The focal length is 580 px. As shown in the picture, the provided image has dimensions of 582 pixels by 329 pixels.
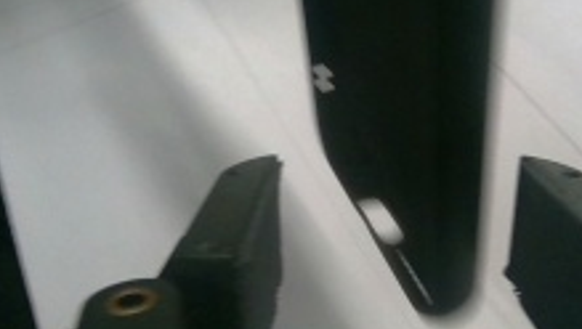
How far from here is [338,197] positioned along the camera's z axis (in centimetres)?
21.6

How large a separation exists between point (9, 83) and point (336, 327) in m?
0.186

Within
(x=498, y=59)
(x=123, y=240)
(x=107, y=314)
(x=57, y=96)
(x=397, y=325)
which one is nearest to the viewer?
(x=107, y=314)

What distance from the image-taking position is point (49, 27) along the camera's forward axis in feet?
0.946

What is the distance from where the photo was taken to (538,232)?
8.9 cm

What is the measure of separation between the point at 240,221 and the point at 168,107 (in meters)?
0.178

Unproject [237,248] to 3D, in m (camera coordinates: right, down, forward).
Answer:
(-0.007, 0.011, 0.075)

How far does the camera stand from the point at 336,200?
0.706 ft

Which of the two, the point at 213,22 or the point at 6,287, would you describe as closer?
the point at 6,287

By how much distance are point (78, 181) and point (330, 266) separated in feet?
0.355

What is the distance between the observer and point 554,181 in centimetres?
8.7

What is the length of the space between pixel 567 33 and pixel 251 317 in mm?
224

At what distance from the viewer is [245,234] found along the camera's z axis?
7.9 cm

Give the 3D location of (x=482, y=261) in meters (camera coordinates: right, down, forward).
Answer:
(0.067, 0.034, 0.195)

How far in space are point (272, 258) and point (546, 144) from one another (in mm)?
159

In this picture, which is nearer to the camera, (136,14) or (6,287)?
(6,287)

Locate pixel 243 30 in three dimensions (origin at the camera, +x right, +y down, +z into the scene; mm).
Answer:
(-21, -62, 271)

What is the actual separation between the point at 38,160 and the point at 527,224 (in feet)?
0.685

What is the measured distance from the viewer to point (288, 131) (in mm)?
236

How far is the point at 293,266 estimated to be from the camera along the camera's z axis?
0.667 ft

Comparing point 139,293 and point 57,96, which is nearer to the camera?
point 139,293

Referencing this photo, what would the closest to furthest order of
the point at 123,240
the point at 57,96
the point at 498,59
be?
1. the point at 123,240
2. the point at 498,59
3. the point at 57,96

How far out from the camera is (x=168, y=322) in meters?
0.067
